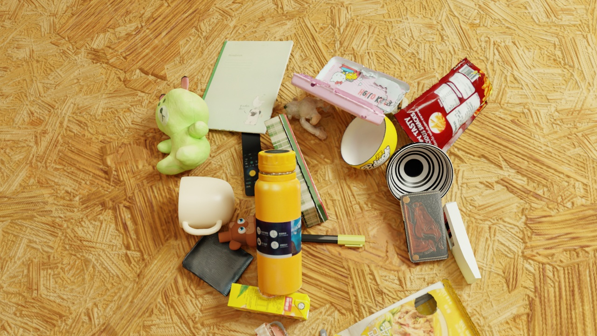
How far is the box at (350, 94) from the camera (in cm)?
83.0
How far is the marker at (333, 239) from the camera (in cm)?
80.1
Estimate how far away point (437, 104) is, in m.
0.816
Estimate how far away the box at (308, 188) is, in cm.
81.7
